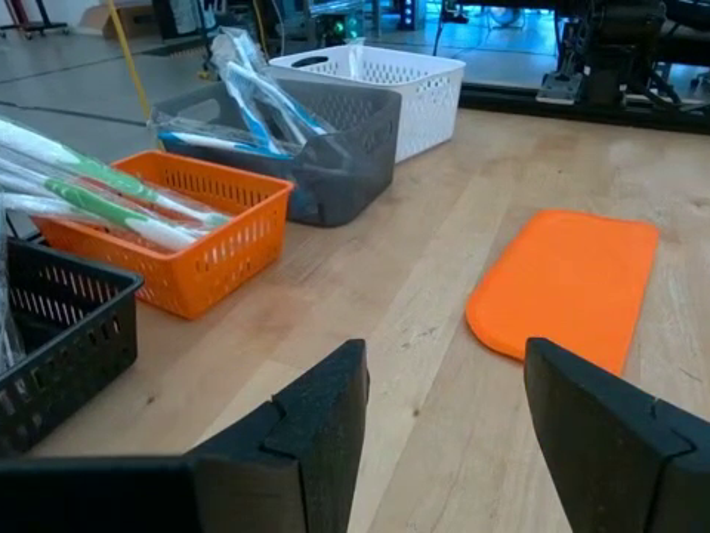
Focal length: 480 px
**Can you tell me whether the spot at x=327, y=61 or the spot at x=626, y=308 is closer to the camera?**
spot at x=626, y=308

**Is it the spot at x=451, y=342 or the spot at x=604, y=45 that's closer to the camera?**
spot at x=451, y=342

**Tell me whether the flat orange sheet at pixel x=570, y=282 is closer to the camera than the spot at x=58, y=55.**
Yes.

